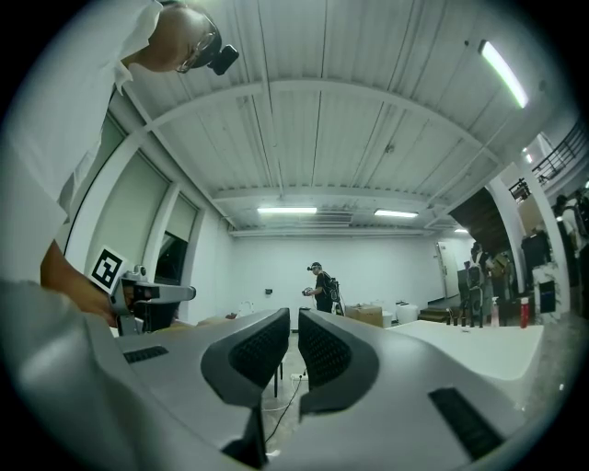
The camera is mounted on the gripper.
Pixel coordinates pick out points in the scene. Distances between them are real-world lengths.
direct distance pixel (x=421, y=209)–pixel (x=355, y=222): 184 cm
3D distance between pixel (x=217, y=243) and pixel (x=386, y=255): 460 cm
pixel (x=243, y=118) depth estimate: 130 cm
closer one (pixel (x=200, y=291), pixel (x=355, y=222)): pixel (x=200, y=291)
